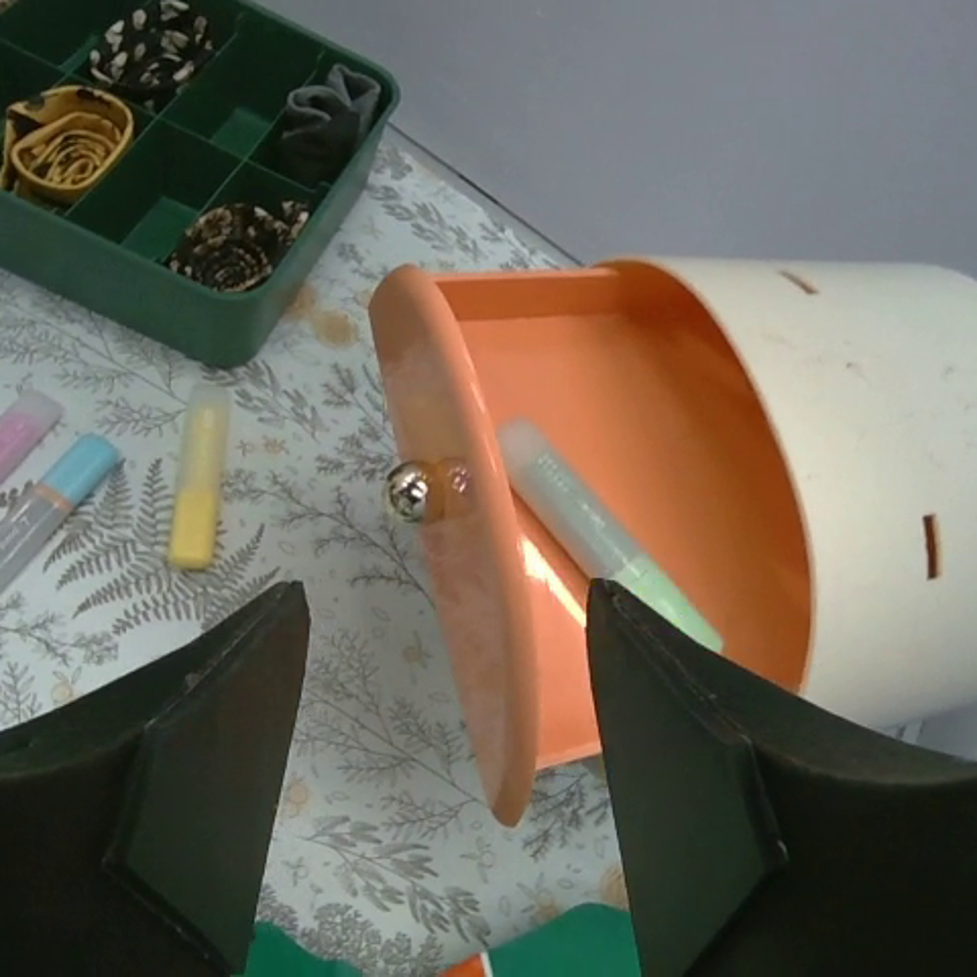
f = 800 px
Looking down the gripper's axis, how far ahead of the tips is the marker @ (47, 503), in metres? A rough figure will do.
0.19 m along the approach axis.

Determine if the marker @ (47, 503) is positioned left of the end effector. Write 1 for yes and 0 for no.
1

